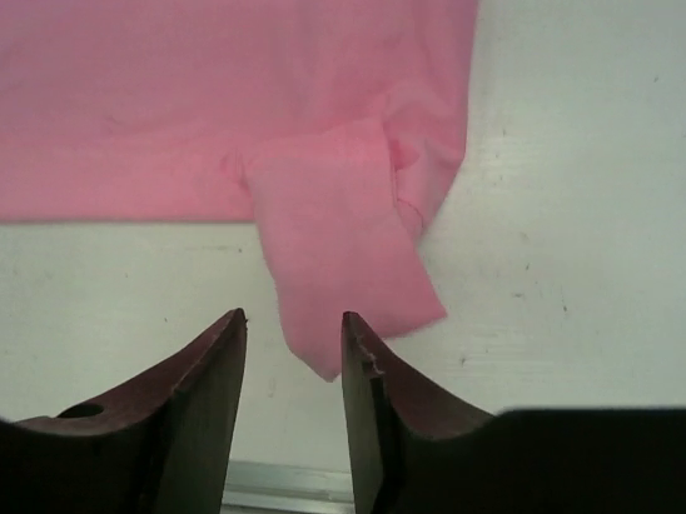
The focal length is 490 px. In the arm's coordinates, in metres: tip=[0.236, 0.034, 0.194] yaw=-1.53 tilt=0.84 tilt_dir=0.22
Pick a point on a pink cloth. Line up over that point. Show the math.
Pink cloth: pixel (286, 94)
Spot straight below the gripper: (357, 275)
Offset right in the image ≈ -0.050 m
Offset up in the image ≈ 0.119 m
Image right, in the arm's axes = (cos(yaw), sin(yaw)) = (cos(-1.53), sin(-1.53)) = (0.041, -0.999)
Image up, in the arm's axes = (-sin(yaw), cos(yaw)) = (0.999, 0.041)
Move = offset right × image right + offset up × image up = -0.050 × (0.041, -0.999) + 0.119 × (0.999, 0.041) = (0.117, 0.055) m
Goal = tip + move = (0.236, 0.034) + (0.117, 0.055) = (0.353, 0.089) m
Distance to move = √(0.117² + 0.055²) = 0.129 m
Already lined up (within 0.02 m)? 0.129 ≥ 0.02, so no
